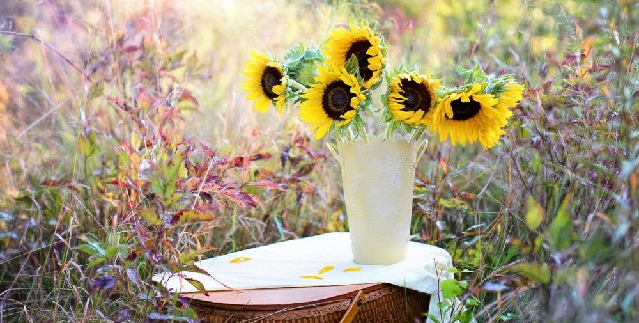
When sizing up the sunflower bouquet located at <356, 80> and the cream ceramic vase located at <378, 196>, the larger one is the sunflower bouquet.
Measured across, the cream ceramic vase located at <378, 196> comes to 0.12 m.
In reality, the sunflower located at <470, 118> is 0.12 m wide.
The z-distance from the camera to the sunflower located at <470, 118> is 1.53 m.
